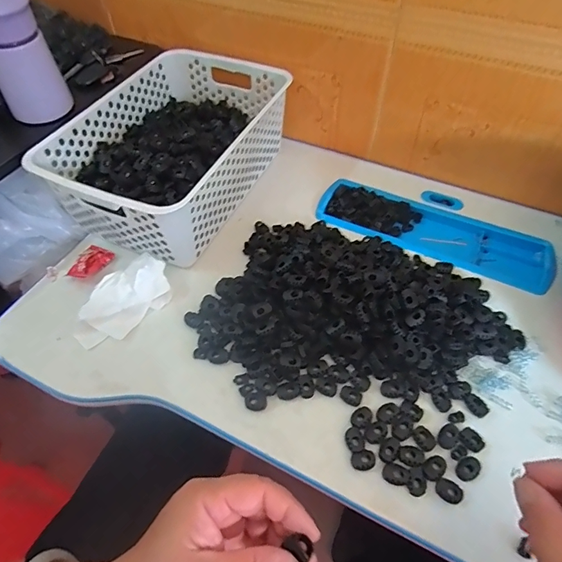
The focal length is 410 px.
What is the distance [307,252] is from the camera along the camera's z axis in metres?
0.461

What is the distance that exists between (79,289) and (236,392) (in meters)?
0.234

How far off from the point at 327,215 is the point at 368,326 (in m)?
0.200

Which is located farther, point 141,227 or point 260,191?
point 260,191

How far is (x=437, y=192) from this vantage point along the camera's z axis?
583 mm

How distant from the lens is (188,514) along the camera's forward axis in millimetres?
231

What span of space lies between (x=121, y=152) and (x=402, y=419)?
44.1cm

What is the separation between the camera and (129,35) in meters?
0.676

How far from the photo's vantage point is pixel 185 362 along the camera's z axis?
0.427 meters

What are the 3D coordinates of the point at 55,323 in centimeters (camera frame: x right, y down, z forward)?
(-25.3, 4.8, 45.8)

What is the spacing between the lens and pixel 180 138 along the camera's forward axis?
0.528m

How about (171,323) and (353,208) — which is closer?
(171,323)

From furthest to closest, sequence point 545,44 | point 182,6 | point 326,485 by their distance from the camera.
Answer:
point 182,6 > point 545,44 > point 326,485

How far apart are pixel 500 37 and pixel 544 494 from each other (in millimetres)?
458

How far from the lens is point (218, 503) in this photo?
0.770 feet

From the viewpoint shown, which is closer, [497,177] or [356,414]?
[356,414]

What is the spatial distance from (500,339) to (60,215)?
0.547 meters

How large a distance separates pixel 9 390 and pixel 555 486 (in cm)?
118.6

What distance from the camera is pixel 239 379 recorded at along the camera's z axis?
16.09 inches

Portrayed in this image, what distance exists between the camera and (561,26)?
427 millimetres

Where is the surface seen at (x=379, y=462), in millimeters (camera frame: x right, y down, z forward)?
(87, 160, 359)

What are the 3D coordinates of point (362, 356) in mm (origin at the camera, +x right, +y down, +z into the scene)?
(81, 75, 404)

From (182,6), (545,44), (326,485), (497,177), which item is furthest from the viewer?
(182,6)
